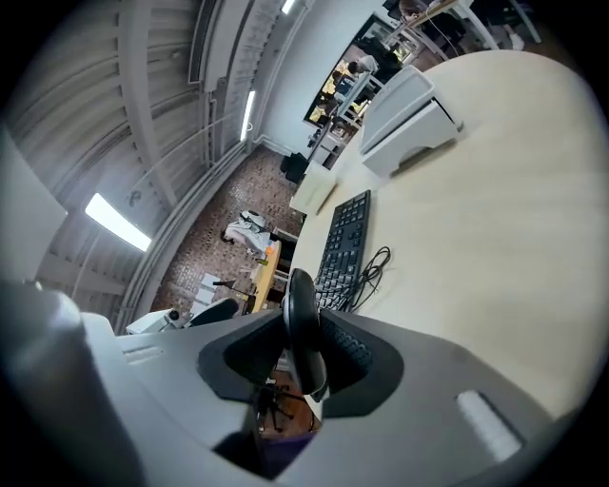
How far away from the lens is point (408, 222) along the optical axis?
189 mm

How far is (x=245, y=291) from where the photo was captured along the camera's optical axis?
2.477m

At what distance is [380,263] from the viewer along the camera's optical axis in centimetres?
21.1

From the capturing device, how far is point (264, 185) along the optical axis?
11.815 feet

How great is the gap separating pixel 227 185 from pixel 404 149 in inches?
148.83

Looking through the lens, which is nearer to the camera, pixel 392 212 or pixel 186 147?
pixel 392 212

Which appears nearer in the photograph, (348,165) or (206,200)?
(348,165)

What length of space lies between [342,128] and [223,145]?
8.937ft

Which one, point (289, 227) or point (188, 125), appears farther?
point (289, 227)

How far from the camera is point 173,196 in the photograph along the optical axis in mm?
1876

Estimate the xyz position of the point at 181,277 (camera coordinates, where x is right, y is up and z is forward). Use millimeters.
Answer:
(-2171, -662, 2057)

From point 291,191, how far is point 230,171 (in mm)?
1709

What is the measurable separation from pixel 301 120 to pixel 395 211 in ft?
14.924

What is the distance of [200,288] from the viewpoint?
2146 mm

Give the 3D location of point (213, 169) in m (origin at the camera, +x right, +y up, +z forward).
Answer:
(-1.964, 1.535, 2.657)

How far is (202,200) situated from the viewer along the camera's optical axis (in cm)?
264.4

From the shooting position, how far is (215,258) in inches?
96.75
